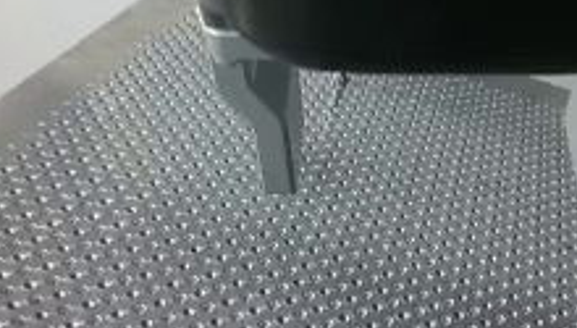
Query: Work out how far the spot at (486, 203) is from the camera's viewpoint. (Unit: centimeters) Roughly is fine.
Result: The depth is 72 centimeters.
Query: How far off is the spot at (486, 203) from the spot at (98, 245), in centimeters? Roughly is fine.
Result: About 34 centimeters.
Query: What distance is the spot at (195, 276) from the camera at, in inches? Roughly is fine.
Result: Looks like 23 inches.
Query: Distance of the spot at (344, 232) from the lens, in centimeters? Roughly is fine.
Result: I'd estimate 65 centimeters.
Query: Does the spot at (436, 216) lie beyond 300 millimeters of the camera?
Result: Yes.
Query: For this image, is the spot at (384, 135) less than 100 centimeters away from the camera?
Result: Yes.
